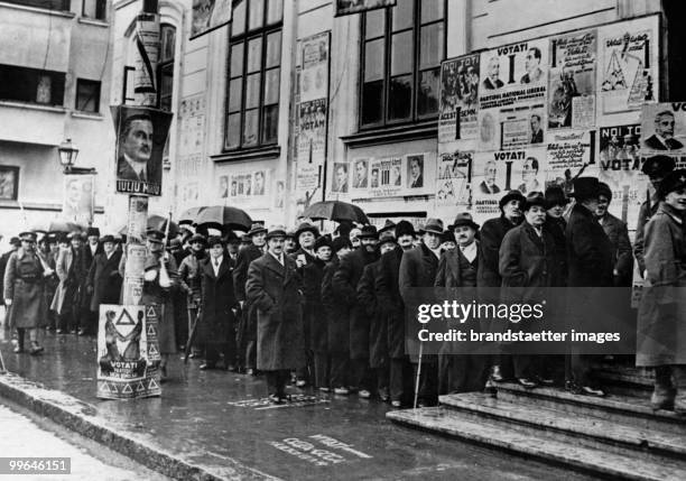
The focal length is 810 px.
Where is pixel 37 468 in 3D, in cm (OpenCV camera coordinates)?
(-220, 164, 583)

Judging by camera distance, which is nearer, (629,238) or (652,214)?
(652,214)

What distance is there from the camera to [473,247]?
8.10 meters

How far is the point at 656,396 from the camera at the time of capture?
6.18m

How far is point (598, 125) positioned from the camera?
9.21 m

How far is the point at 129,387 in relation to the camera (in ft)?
27.5

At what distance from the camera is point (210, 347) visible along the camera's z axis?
437 inches

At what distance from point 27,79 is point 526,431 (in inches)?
951

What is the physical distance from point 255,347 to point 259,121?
605 centimetres

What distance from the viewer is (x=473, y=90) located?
10.7 m

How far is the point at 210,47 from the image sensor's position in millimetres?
16469

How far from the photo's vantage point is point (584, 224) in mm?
7047

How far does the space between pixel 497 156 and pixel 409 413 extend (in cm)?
411

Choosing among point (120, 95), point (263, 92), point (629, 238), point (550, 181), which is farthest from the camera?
point (120, 95)

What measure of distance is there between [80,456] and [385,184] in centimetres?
691

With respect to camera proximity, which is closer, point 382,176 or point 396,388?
point 396,388

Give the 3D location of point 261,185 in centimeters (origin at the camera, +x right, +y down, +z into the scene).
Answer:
(-150, -102, 1496)

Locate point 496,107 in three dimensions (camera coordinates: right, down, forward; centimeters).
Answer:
(195, -170, 1030)

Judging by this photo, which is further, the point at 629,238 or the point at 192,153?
the point at 192,153

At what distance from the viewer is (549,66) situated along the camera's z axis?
9719mm

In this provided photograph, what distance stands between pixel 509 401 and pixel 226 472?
2.91 meters

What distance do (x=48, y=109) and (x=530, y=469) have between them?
946 inches

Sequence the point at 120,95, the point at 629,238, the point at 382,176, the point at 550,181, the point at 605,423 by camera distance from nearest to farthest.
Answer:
the point at 605,423 < the point at 629,238 < the point at 550,181 < the point at 382,176 < the point at 120,95
